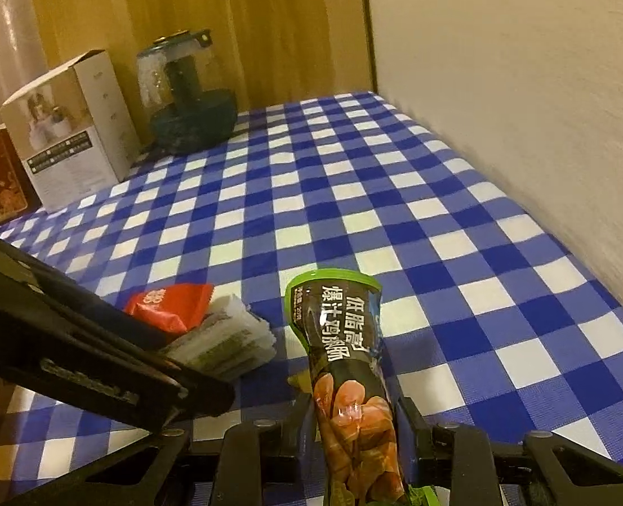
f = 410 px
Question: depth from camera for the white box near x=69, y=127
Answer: 474 mm

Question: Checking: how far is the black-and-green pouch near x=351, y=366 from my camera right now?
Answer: 138 mm

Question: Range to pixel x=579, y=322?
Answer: 205 mm

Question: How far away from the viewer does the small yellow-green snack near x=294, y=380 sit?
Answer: 212 mm

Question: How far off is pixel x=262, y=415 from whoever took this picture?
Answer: 202 mm

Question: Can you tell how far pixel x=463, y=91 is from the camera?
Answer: 371 mm

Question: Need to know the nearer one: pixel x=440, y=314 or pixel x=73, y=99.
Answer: pixel x=440, y=314

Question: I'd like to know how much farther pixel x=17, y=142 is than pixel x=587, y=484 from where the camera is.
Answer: 409 mm

